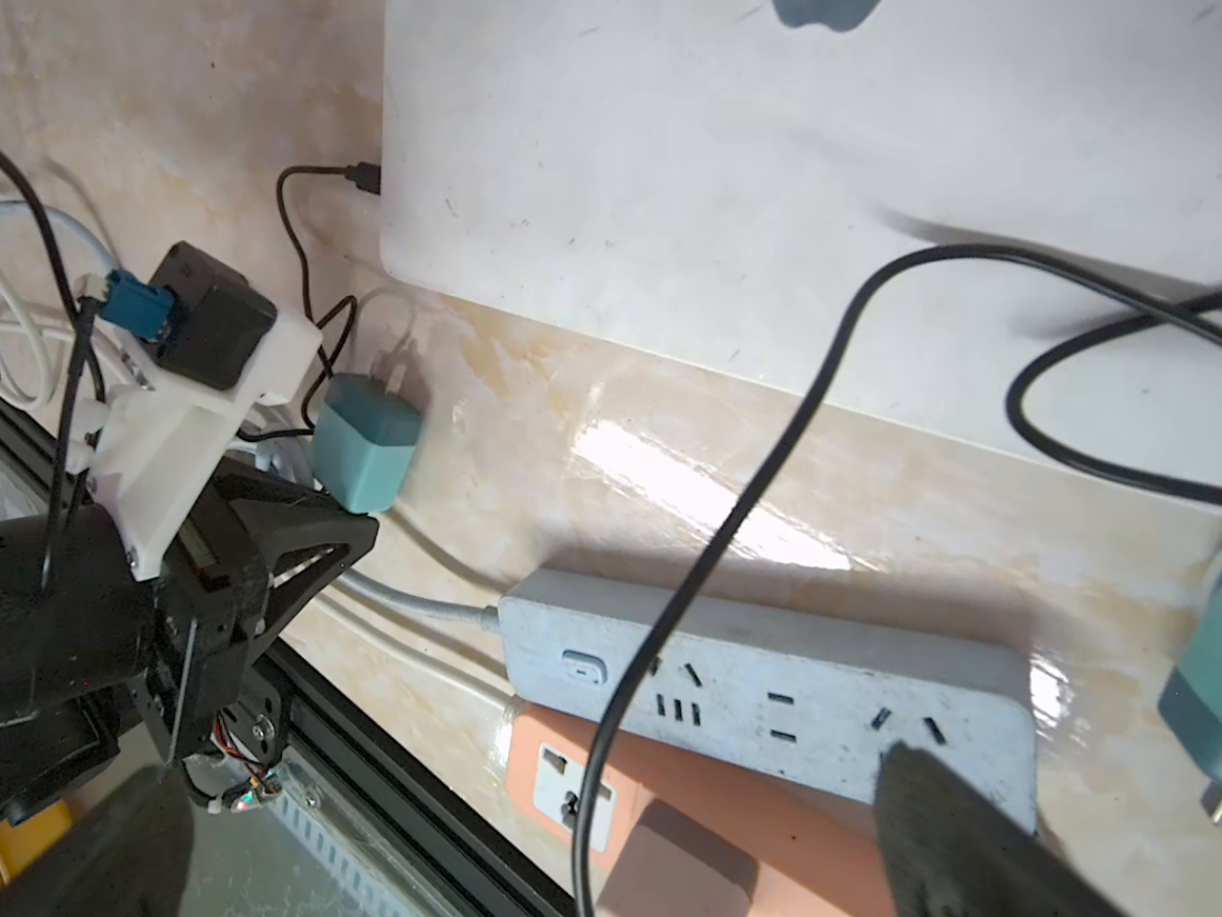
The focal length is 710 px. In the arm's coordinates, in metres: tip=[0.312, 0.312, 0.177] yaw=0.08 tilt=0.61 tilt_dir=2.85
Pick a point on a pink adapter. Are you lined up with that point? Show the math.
Pink adapter: at (677, 896)
Going straight down, the gripper lands at: (813, 462)
Offset right in the picture ≈ -0.017 m
Offset up in the picture ≈ -0.124 m
Picture right, in the arm's axes = (cos(yaw), sin(yaw)) = (cos(0.08), sin(0.08)) = (0.997, 0.080)
Picture up, in the arm's axes = (-sin(yaw), cos(yaw)) = (-0.080, 0.997)
Move = offset right × picture right + offset up × picture up = -0.017 × (0.997, 0.080) + (-0.124) × (-0.080, 0.997) = (-0.007, -0.125) m
New position = tip + move = (0.312, 0.312) + (-0.007, -0.125) = (0.305, 0.187) m
Distance to move = √((-0.007)² + (-0.125)²) = 0.125 m
Lined up (within 0.02 m)? 0.125 ≥ 0.02, so no
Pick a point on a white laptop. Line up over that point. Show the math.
White laptop: at (962, 118)
Going straight down, the gripper lands at: (813, 462)
Offset right in the picture ≈ 0.029 m
Offset up in the picture ≈ 0.093 m
Picture right, in the arm's axes = (cos(yaw), sin(yaw)) = (cos(0.08), sin(0.08)) = (0.997, 0.080)
Picture up, in the arm's axes = (-sin(yaw), cos(yaw)) = (-0.080, 0.997)
Move = offset right × picture right + offset up × picture up = 0.029 × (0.997, 0.080) + 0.093 × (-0.080, 0.997) = (0.021, 0.095) m
New position = tip + move = (0.312, 0.312) + (0.021, 0.095) = (0.333, 0.407) m
Distance to move = √(0.021² + 0.095²) = 0.097 m
Lined up before the move (within 0.02 m)? 0.097 ≥ 0.02, so no
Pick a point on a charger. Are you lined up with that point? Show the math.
Charger: at (365, 450)
Going straight down, the gripper lands at: (813, 462)
Offset right in the picture ≈ -0.167 m
Offset up in the picture ≈ -0.018 m
Picture right, in the arm's axes = (cos(yaw), sin(yaw)) = (cos(0.08), sin(0.08)) = (0.997, 0.080)
Picture up, in the arm's axes = (-sin(yaw), cos(yaw)) = (-0.080, 0.997)
Move = offset right × picture right + offset up × picture up = -0.167 × (0.997, 0.080) + (-0.018) × (-0.080, 0.997) = (-0.165, -0.031) m
New position = tip + move = (0.312, 0.312) + (-0.165, -0.031) = (0.147, 0.281) m
Distance to move = √((-0.165)² + (-0.031)²) = 0.168 m
Lined up (within 0.02 m)? 0.168 ≥ 0.02, so no
